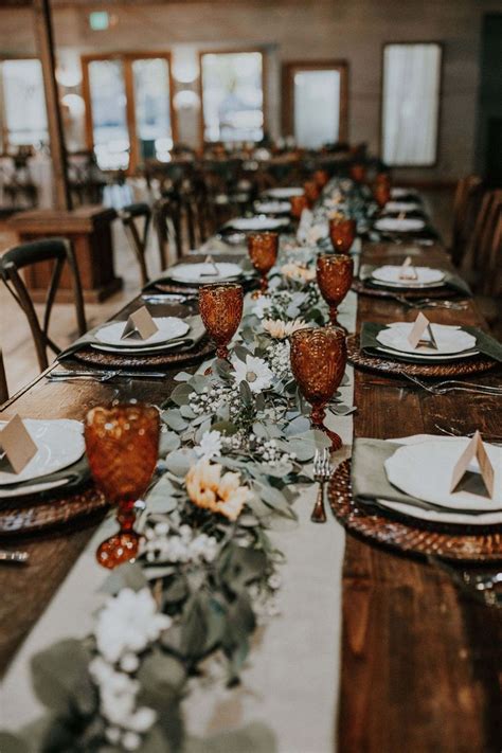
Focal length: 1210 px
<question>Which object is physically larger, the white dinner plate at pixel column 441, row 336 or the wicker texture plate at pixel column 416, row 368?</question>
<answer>the wicker texture plate</answer>
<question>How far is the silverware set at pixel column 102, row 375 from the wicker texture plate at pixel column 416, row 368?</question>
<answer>Just about 0.65 meters.</answer>
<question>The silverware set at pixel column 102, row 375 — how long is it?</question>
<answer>Estimated 0.25 meters.</answer>
